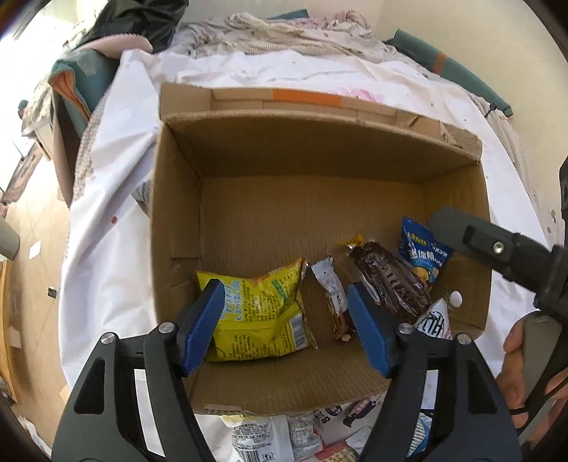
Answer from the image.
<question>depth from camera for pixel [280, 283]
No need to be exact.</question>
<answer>171 mm.</answer>
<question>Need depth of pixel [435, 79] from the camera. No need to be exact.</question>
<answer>586 mm.</answer>
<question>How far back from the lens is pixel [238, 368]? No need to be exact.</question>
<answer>151 mm.</answer>
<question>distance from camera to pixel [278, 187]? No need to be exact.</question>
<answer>212 mm.</answer>
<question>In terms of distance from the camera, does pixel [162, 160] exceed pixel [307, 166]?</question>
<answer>Nope.</answer>
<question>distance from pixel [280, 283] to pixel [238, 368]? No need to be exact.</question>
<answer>82 mm.</answer>
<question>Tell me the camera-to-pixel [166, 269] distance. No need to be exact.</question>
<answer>111 mm.</answer>
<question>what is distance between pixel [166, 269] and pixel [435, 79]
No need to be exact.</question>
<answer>1056 mm.</answer>
